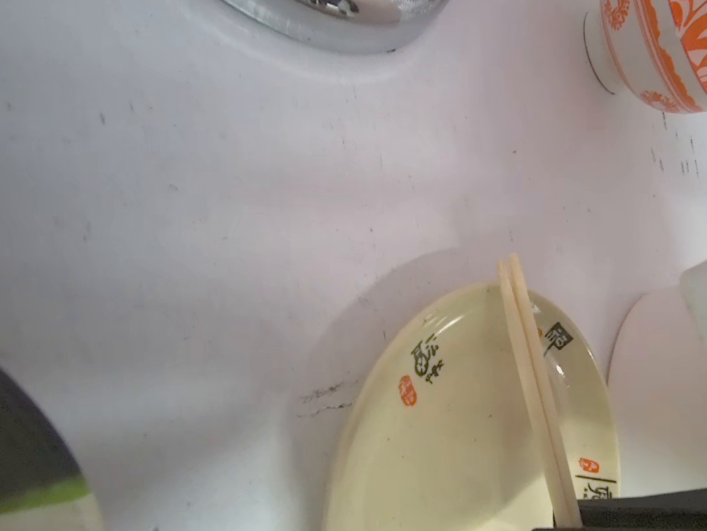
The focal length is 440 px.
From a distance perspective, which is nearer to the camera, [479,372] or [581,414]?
[479,372]

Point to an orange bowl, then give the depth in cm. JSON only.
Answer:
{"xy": [667, 8], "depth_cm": 20.3}

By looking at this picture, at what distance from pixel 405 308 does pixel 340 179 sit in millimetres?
48

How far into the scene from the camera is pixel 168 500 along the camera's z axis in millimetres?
118

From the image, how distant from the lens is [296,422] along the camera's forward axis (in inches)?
5.35

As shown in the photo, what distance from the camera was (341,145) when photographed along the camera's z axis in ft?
0.537

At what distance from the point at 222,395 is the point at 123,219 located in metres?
0.048

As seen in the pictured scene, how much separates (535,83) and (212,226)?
0.605ft

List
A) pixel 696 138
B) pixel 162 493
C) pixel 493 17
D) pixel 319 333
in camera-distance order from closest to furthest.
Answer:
pixel 162 493, pixel 319 333, pixel 493 17, pixel 696 138

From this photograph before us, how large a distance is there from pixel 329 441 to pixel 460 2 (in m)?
0.189

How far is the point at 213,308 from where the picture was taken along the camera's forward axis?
0.434ft

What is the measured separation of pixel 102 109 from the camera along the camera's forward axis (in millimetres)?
131

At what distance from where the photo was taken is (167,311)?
12.7 cm

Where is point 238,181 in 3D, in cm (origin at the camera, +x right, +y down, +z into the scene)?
(-3.1, -2.2, 14.4)

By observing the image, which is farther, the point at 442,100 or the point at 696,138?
the point at 696,138

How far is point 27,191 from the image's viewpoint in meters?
0.120

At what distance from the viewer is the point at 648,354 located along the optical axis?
203mm

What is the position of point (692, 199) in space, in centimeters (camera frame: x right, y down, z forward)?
(27.7, -5.3, 31.8)
